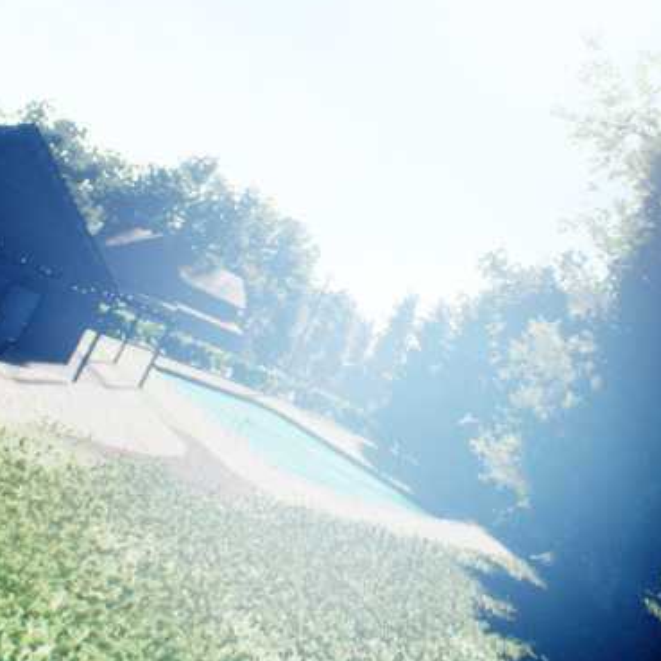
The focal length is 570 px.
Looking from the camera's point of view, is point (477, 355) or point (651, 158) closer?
point (651, 158)

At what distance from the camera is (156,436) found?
61.6 feet

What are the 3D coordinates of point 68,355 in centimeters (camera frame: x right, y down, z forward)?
(-1022, 83, 2437)

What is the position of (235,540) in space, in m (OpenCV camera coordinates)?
(-1.83, 4.18, 12.55)

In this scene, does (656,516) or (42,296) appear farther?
(42,296)

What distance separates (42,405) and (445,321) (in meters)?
32.5

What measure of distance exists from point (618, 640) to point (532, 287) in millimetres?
43388

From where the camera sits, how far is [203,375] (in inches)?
1710

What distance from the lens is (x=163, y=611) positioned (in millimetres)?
8712

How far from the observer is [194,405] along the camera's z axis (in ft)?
90.6

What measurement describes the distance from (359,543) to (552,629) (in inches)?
217

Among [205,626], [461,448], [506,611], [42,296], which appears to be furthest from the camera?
[461,448]

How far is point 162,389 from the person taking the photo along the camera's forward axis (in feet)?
92.9

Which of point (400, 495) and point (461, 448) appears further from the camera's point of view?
point (461, 448)

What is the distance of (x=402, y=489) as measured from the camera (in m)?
29.6

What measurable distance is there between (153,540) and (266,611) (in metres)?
2.46

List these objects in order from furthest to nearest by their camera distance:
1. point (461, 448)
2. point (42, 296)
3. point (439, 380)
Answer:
point (439, 380) → point (461, 448) → point (42, 296)

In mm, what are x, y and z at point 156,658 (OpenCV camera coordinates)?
(-1979, 3806, 7537)

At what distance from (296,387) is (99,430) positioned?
35595 millimetres

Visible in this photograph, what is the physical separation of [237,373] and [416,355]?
15.2 metres

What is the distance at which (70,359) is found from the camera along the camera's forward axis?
24.4m

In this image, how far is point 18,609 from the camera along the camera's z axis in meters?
7.48

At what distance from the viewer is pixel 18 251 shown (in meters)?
22.7
